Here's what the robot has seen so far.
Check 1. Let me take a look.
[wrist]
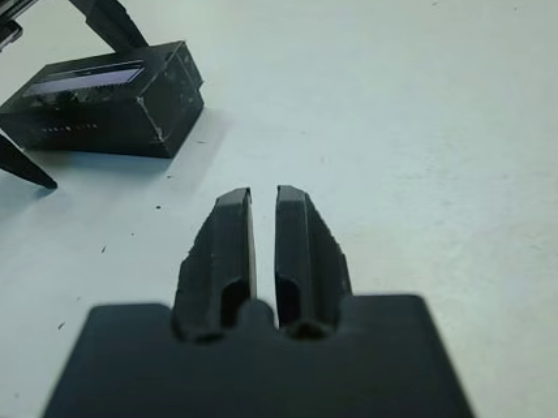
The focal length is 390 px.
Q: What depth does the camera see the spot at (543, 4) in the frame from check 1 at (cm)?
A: 24.9cm
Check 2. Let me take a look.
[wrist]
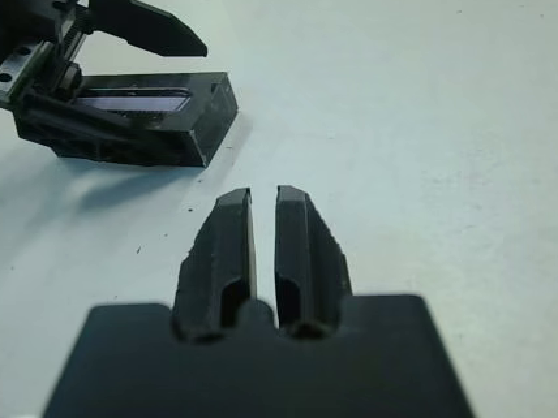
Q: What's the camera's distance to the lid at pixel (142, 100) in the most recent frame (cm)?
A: 22.7cm
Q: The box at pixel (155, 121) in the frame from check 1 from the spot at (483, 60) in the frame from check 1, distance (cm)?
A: 18.3cm
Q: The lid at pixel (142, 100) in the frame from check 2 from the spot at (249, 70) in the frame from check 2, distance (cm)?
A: 8.1cm
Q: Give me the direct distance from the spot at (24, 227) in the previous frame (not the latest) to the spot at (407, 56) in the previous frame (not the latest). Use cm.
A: 23.5cm
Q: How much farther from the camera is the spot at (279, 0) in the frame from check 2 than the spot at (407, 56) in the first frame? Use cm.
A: 10.3cm
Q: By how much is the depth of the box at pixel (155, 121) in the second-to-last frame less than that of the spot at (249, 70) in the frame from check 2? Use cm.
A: 7.7cm
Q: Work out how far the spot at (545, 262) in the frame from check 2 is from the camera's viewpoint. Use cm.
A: 13.9cm
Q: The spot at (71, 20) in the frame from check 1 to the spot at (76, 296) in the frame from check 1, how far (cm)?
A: 33.2cm
